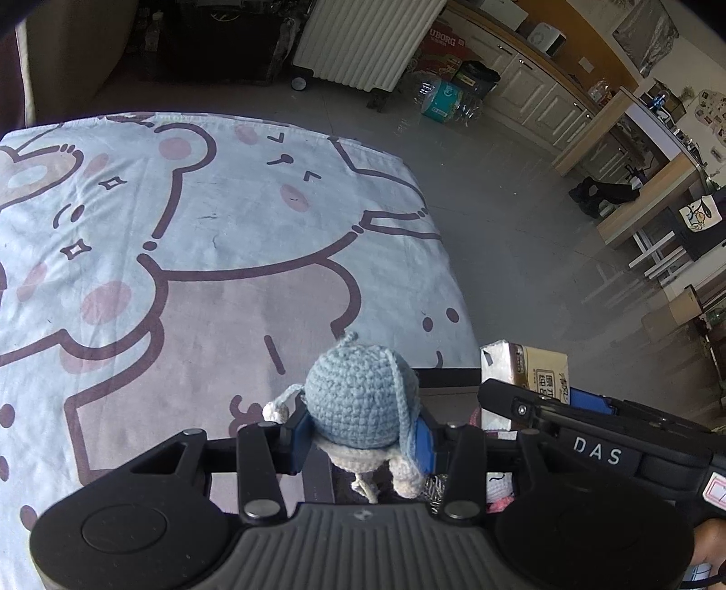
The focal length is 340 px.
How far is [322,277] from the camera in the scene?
1.086 feet

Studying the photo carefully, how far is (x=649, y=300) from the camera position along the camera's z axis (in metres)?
1.442

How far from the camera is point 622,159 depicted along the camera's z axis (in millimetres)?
1797

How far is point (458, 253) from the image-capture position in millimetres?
745

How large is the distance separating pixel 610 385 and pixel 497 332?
519 millimetres

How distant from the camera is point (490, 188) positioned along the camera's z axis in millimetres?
1018

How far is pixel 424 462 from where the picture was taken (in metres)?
0.112

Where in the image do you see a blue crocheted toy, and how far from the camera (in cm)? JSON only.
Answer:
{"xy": [359, 402], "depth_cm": 12.0}

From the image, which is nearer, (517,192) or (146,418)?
(146,418)

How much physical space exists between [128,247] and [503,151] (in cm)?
155.1

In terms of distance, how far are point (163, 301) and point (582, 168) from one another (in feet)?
8.294

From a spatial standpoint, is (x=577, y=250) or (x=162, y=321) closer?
(x=162, y=321)

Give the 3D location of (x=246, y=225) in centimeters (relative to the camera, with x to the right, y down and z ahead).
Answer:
(-11.9, -10.9, 32.3)

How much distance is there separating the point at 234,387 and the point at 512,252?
2.793 feet

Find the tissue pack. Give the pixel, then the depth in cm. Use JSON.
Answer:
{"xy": [526, 370], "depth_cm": 18.1}

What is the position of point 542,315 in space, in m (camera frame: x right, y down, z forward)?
(0.470, -0.041, 0.792)

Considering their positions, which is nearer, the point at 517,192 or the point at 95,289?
the point at 95,289

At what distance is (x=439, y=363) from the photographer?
0.343m

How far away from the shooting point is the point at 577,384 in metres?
0.737
